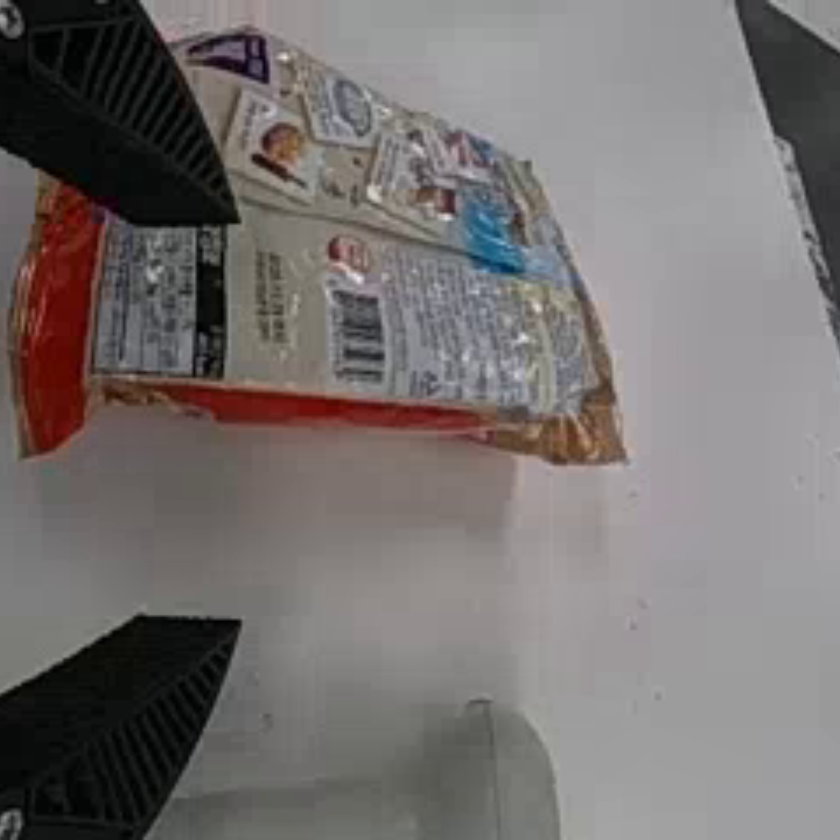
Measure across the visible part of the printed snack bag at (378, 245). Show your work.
True size: about 19.9 cm
Edge pixels: (34, 239), (570, 249)
Size in pixels = sqrt((570 - 34)^2 + (249 - 239)^2) = 536 px
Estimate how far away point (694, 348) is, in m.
0.437
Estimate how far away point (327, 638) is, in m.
0.257
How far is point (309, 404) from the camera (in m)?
0.237
